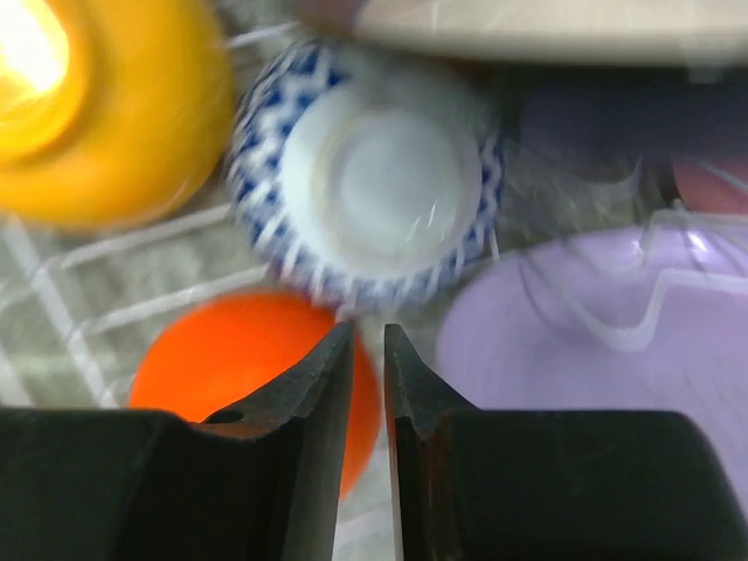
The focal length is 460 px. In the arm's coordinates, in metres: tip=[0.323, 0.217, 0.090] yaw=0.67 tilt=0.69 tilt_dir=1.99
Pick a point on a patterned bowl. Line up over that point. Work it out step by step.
Patterned bowl: at (380, 177)
Going straight down, the gripper lands at: (340, 279)
Offset right in the image ≈ 0.006 m
Offset up in the image ≈ 0.050 m
Image right, in the arm's axes = (cos(yaw), sin(yaw)) = (cos(0.67), sin(0.67)) = (0.784, 0.621)
Image up, in the arm's axes = (-sin(yaw), cos(yaw)) = (-0.621, 0.784)
Move = offset right × image right + offset up × image up = 0.006 × (0.784, 0.621) + 0.050 × (-0.621, 0.784) = (-0.026, 0.043) m
Target = tip + move = (0.323, 0.217) + (-0.026, 0.043) = (0.297, 0.260) m
Length of the move = √((-0.026)² + 0.043²) = 0.050 m
Lined up to begin with (within 0.02 m)? 0.050 ≥ 0.02, so no
